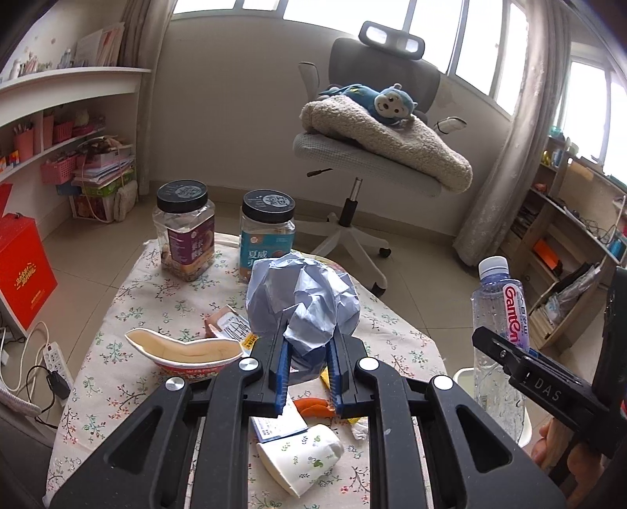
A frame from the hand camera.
The range from the camera to the surface at (395, 190) is 131.9 centimeters.
Between the surface at (363, 253) and the surface at (239, 170), the distance is 78.4 centimeters.
In this photo, of the surface at (443, 323) and the surface at (239, 170), the one closer to the camera is the surface at (443, 323).
As the crow flies, the surface at (197, 179) to the surface at (395, 190) is 113.7 centimeters.
Between the surface at (197, 179) and the surface at (363, 253), the one closer to the camera is the surface at (363, 253).
